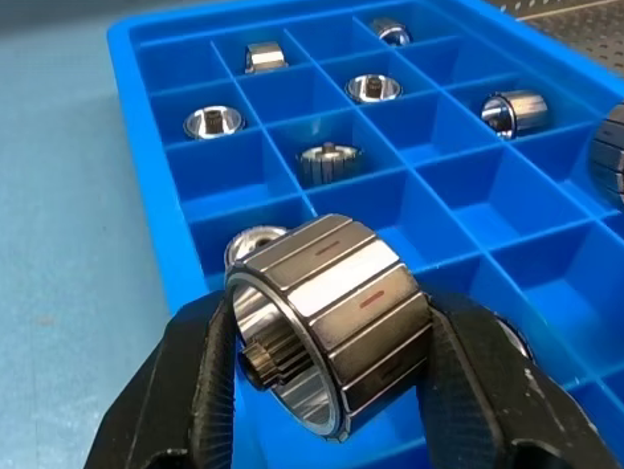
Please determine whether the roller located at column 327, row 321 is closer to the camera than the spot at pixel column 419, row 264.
Yes.

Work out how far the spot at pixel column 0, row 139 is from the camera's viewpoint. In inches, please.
About 12.2 in.

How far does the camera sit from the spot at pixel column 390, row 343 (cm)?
About 8.1 cm.

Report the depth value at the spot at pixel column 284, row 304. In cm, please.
About 8.0 cm.

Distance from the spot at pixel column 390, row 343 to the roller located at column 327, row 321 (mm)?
About 11 mm.

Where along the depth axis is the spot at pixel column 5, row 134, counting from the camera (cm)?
About 31.4 cm.

